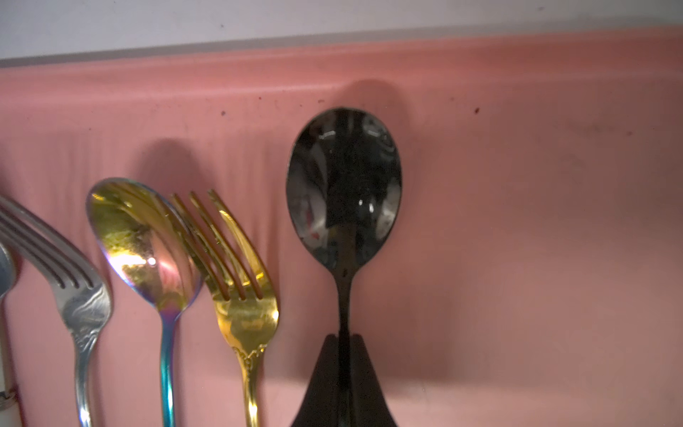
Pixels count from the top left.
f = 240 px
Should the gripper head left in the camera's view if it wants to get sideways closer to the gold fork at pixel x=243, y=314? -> Yes
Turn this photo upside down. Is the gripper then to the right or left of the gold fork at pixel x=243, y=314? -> Left
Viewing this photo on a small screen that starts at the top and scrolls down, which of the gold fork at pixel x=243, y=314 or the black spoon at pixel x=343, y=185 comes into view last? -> The gold fork
